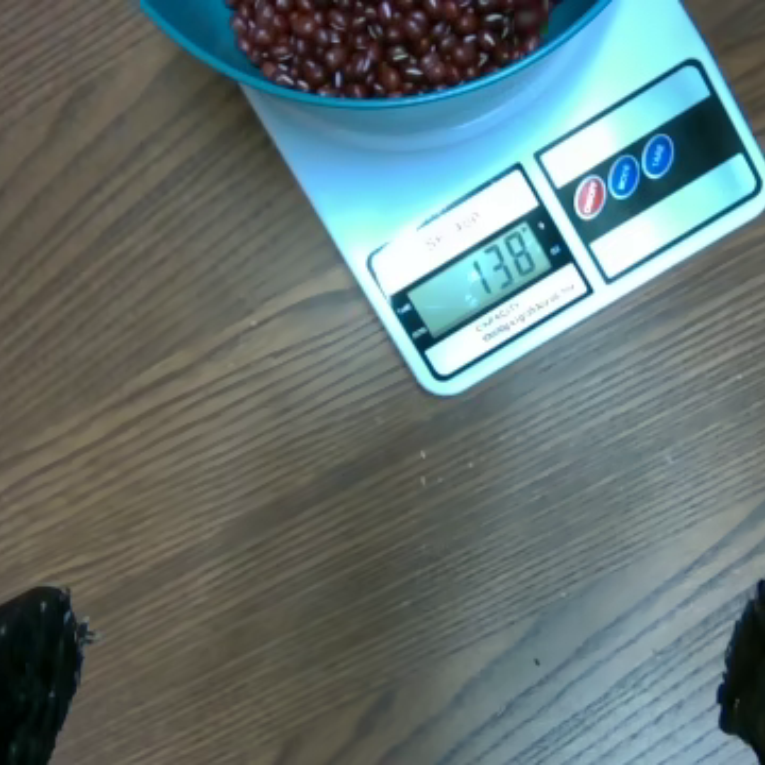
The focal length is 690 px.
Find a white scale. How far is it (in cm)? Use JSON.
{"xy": [504, 215], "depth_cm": 25.6}
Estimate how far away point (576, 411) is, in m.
0.276
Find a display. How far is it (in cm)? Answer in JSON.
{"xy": [489, 275], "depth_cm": 25.9}
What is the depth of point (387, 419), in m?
0.281
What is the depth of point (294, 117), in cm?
25.4
